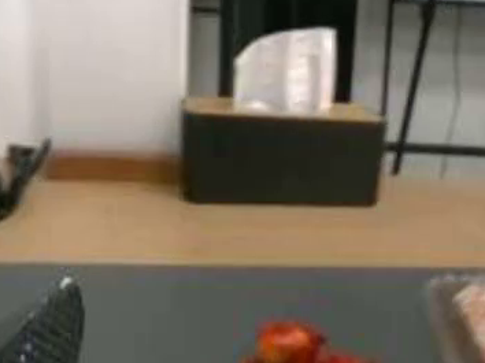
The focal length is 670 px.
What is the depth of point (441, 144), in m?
3.03
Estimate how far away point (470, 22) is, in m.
2.90
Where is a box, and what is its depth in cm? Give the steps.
Position in the image: (259, 159)
Opposite edges: (183, 150), (383, 153)
Apparent span = sqrt((383 - 183)^2 + (153 - 150)^2) = 200 px
True span: about 22.5 cm
Distance from the camera = focal length * true span / apparent span = 670 * 22.5 / 200 = 75.4 cm
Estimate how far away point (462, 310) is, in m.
0.54
